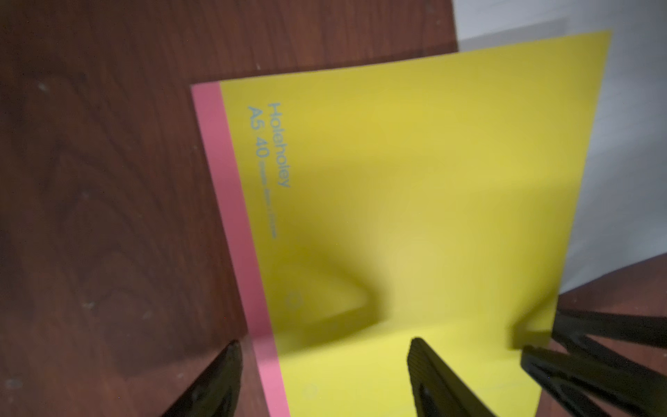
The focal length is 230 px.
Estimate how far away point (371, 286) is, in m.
0.109
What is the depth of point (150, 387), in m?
0.106
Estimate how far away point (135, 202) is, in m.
0.088
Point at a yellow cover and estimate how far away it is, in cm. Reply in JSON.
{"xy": [414, 180], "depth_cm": 9.6}
